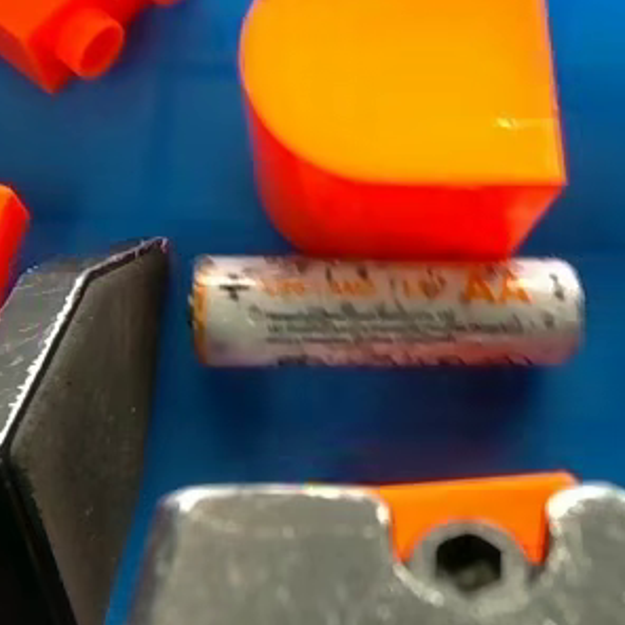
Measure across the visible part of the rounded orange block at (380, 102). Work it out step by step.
True size ≈ 3.6 cm
Edges: (247, 107), (555, 96)
Size in the image = √((555 − 247)² + (107 − 96)²) = 308 px
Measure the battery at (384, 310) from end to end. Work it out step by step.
True size ≈ 5.0 cm
Edges: (191, 310), (581, 310)
Size in the image = 581 − 191 = 390 px
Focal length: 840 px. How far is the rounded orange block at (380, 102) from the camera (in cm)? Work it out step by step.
Depth = focal length × true size / size in the image = 840 × 3.6 / 308 = 9.8 cm
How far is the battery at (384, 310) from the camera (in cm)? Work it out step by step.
Depth = focal length × true size / size in the image = 840 × 5.0 / 390 = 10.8 cm
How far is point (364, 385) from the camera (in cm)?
11.5
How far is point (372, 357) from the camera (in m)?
0.11
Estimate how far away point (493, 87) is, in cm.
9.7
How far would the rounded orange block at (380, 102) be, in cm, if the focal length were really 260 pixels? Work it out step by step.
Depth = focal length × true size / size in the image = 260 × 3.6 / 308 = 3.0 cm
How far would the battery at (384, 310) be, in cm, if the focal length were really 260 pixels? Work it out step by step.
Depth = focal length × true size / size in the image = 260 × 5.0 / 390 = 3.3 cm
